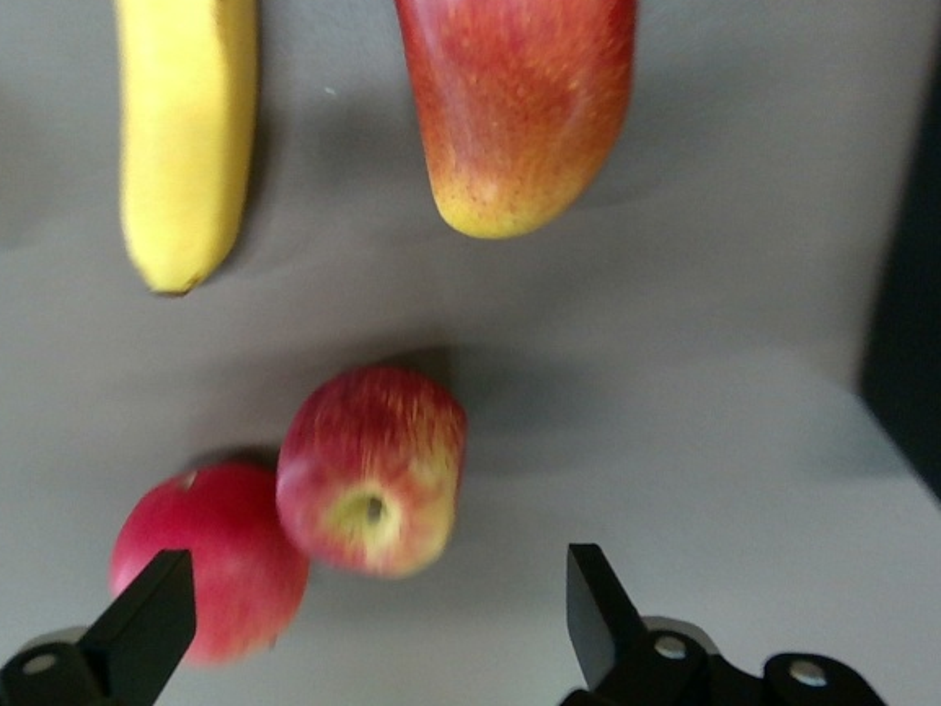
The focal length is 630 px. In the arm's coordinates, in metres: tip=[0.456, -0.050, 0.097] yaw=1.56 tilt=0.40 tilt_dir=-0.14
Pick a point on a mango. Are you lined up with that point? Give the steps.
Mango: pixel (517, 70)
Spot straight below the gripper: (400, 440)
Offset right in the picture ≈ 0.033 m
Offset up in the picture ≈ 0.113 m
Picture right, in the arm's axes = (cos(yaw), sin(yaw)) = (cos(1.56), sin(1.56)) = (0.011, 1.000)
Picture up, in the arm's axes = (-sin(yaw), cos(yaw)) = (-1.000, 0.011)
Move = offset right · picture right + offset up · picture up = 0.033 · (0.011, 1.000) + 0.113 · (-1.000, 0.011) = (-0.113, 0.034) m
Target = tip + move = (0.456, -0.050) + (-0.113, 0.034) = (0.343, -0.016) m
Length of the move = √((-0.113)² + 0.034²) = 0.118 m
Lined up (within 0.02 m)? 0.118 ≥ 0.02, so no
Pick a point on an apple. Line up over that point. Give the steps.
Apple: pixel (372, 470)
Spot straight below the gripper: (400, 440)
Offset right in the picture ≈ -0.008 m
Offset up in the picture ≈ -0.006 m
Picture right, in the arm's axes = (cos(yaw), sin(yaw)) = (cos(1.56), sin(1.56)) = (0.011, 1.000)
Picture up, in the arm's axes = (-sin(yaw), cos(yaw)) = (-1.000, 0.011)
Move = offset right · picture right + offset up · picture up = -0.008 · (0.011, 1.000) + (-0.006) · (-1.000, 0.011) = (0.006, -0.008) m
Target = tip + move = (0.456, -0.050) + (0.006, -0.008) = (0.462, -0.058) m
Length of the move = √(0.006² + (-0.008)²) = 0.010 m
Lined up before the move (within 0.02 m)? 0.010 < 0.02, so yes
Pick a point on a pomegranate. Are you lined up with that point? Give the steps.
Pomegranate: pixel (216, 561)
Spot straight below the gripper: (400, 440)
Offset right in the picture ≈ -0.068 m
Offset up in the picture ≈ -0.053 m
Picture right, in the arm's axes = (cos(yaw), sin(yaw)) = (cos(1.56), sin(1.56)) = (0.011, 1.000)
Picture up, in the arm's axes = (-sin(yaw), cos(yaw)) = (-1.000, 0.011)
Move = offset right · picture right + offset up · picture up = -0.068 · (0.011, 1.000) + (-0.053) · (-1.000, 0.011) = (0.052, -0.069) m
Target = tip + move = (0.456, -0.050) + (0.052, -0.069) = (0.508, -0.119) m
Length of the move = √(0.052² + (-0.069)²) = 0.086 m
Lined up (within 0.02 m)? 0.086 ≥ 0.02, so no
